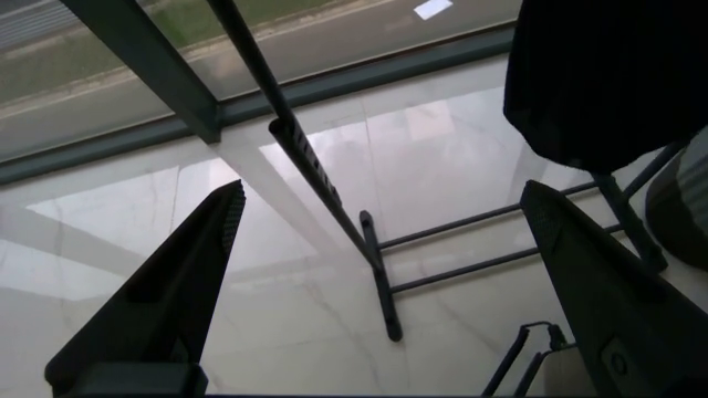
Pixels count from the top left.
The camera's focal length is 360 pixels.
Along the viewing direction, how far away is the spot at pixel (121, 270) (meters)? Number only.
1.289

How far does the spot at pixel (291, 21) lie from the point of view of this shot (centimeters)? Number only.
117.9

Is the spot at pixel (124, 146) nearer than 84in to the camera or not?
yep

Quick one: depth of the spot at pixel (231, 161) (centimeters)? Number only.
138.5

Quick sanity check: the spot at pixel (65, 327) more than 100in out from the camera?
nope

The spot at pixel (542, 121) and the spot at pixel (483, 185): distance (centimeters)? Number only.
44.1

